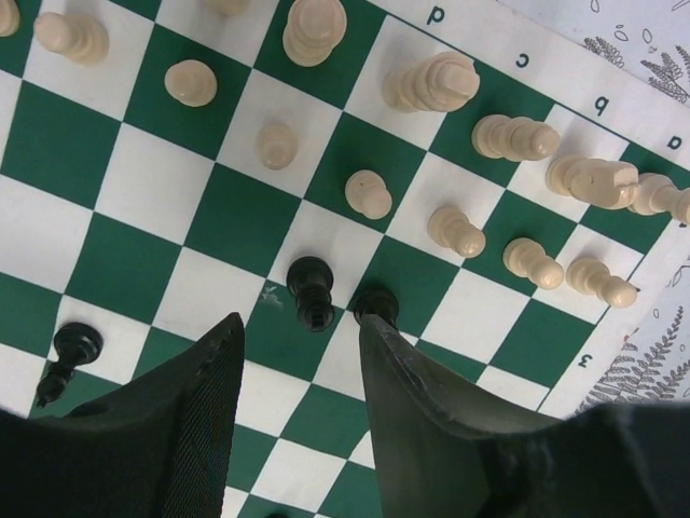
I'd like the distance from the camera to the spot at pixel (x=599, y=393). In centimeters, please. About 23.9 centimeters from the camera.
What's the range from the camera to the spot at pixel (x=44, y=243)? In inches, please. 6.9 inches from the camera.
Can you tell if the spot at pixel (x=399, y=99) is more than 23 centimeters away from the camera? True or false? False.
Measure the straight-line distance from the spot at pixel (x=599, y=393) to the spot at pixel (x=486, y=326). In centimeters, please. Estimated: 7.5 centimeters.
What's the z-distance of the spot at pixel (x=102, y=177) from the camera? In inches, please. Roughly 6.8 inches from the viewpoint.
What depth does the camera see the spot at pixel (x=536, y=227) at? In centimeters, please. 20.4 centimeters.
